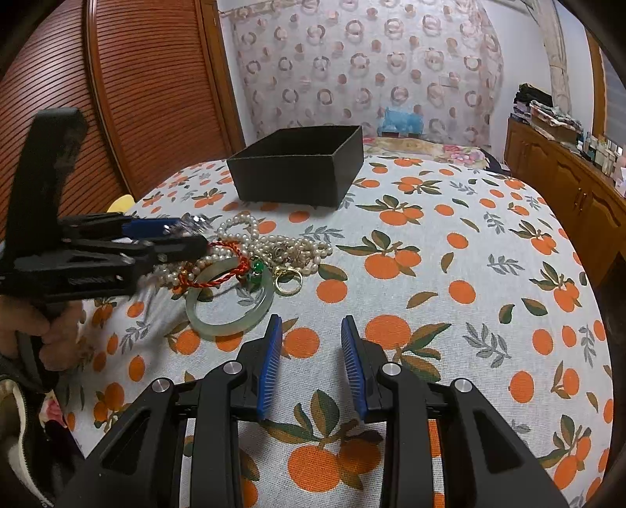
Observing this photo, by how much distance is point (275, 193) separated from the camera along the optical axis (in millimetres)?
256

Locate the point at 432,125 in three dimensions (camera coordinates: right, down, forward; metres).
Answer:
(1.015, -1.162, 1.596)

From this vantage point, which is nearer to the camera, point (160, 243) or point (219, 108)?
point (160, 243)

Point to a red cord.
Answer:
[219,273]

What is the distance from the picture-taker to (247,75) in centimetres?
170.9

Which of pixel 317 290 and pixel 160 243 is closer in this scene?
pixel 160 243

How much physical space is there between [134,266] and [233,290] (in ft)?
0.285

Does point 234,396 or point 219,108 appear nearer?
point 234,396

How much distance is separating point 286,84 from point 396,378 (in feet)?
7.704

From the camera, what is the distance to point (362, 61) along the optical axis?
4.657 feet

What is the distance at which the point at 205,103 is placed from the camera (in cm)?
101.6

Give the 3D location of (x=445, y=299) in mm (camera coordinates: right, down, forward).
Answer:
(91, 24, 145)

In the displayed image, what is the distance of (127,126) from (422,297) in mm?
1118

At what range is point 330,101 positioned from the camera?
1.749 m

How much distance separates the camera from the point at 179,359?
14.0 cm

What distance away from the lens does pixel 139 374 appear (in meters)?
0.129

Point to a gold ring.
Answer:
(288,281)

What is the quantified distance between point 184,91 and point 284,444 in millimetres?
1378

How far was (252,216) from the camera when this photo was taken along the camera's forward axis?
241mm

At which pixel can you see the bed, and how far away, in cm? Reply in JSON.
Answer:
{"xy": [469, 254], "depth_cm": 16.9}
